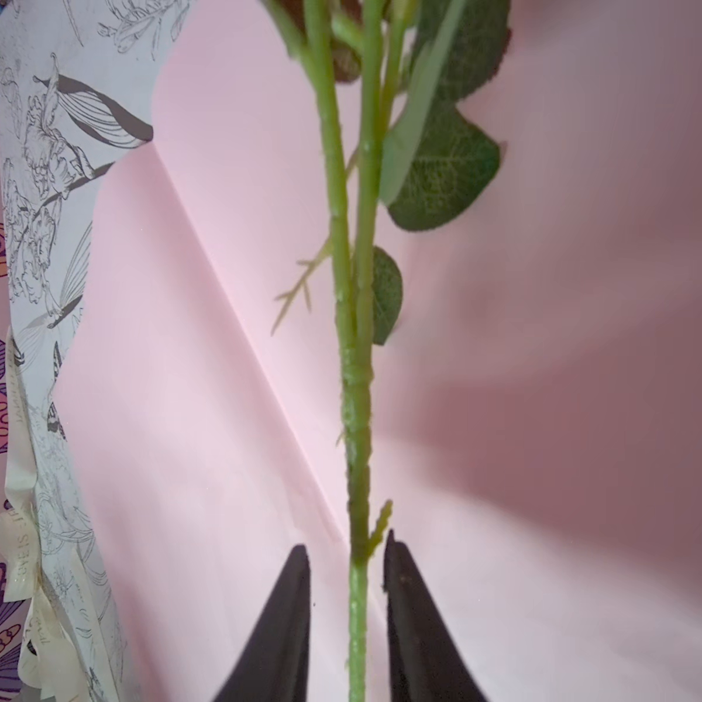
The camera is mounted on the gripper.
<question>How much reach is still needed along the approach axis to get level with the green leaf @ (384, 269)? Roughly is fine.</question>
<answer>5 centimeters along the approach axis.</answer>
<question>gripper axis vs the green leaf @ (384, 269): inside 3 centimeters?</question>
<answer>No.</answer>
